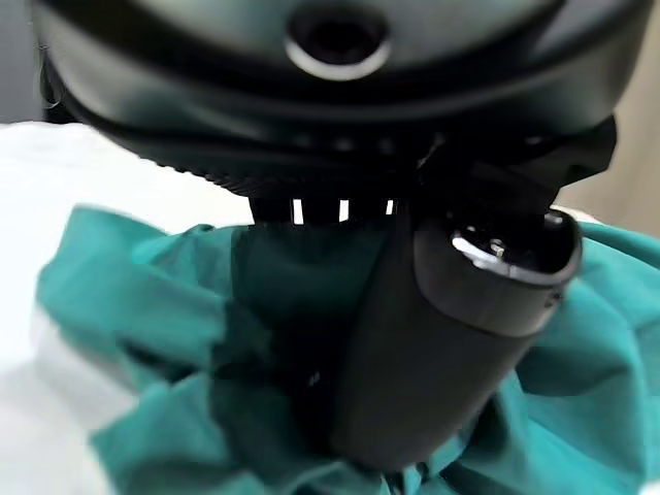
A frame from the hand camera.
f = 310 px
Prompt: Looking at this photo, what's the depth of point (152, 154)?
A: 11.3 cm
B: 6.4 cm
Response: B

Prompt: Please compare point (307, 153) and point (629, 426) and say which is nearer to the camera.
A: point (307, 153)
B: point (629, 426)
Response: A

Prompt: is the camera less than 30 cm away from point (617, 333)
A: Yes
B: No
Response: A

